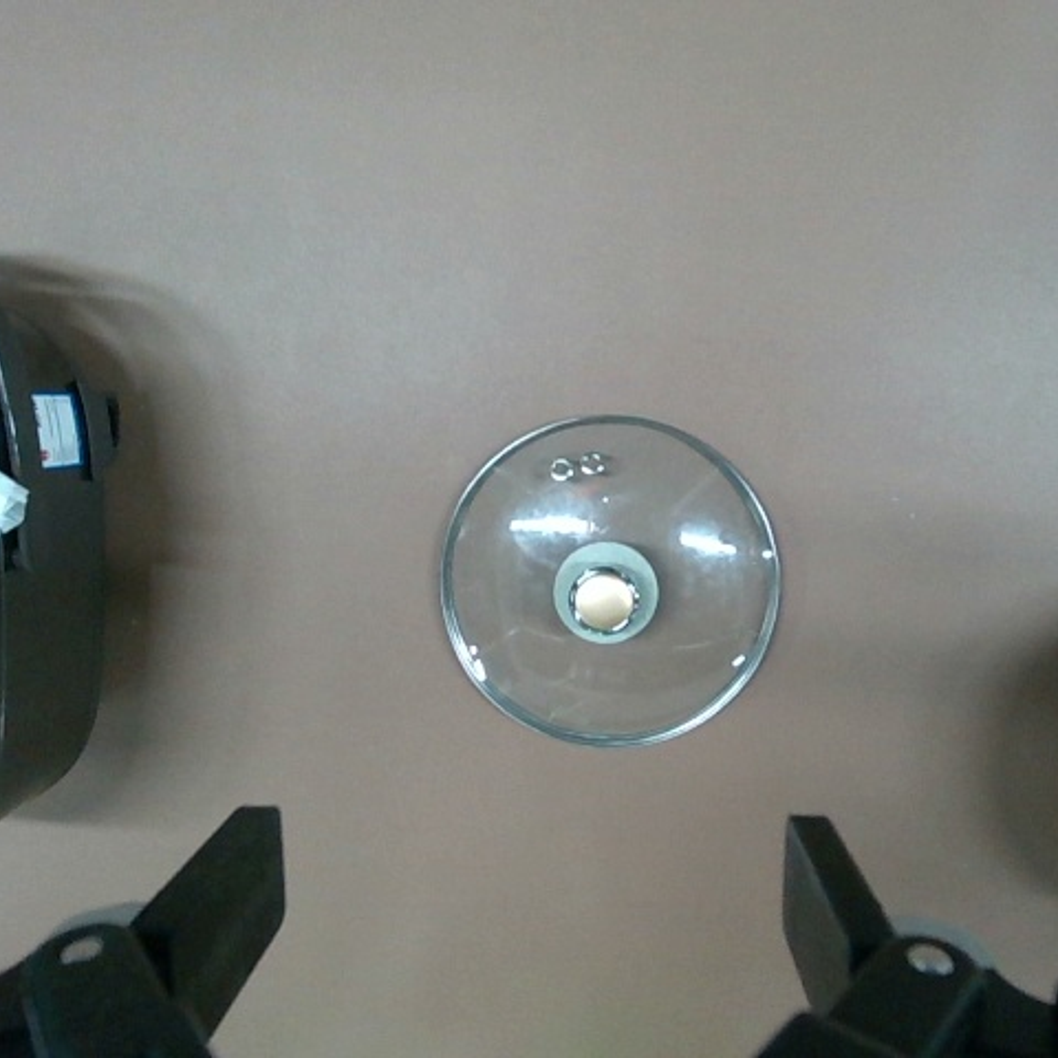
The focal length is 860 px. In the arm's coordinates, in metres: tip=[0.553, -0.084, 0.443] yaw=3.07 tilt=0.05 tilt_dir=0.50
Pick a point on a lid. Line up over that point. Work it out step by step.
Lid: at (609, 578)
Going straight down, the gripper lands at: (599, 562)
Error right in the picture ≈ 0.007 m
Error up in the picture ≈ -0.009 m
Picture right, in the arm's axes = (cos(yaw), sin(yaw)) = (cos(3.07), sin(3.07)) = (-0.997, 0.072)
Picture up, in the arm's axes = (-sin(yaw), cos(yaw)) = (-0.072, -0.997)
Move = error right * picture right + error up * picture up = 0.007 * (-0.997, 0.072) + (-0.009) * (-0.072, -0.997) = (-0.006, 0.009) m
Target = tip + move = (0.553, -0.084) + (-0.006, 0.009) = (0.547, -0.075) m
Distance to move = sqrt((-0.006)^2 + 0.009^2) = 0.011 m
Lined up to begin with (within 0.02 m)? 0.011 < 0.02, so yes
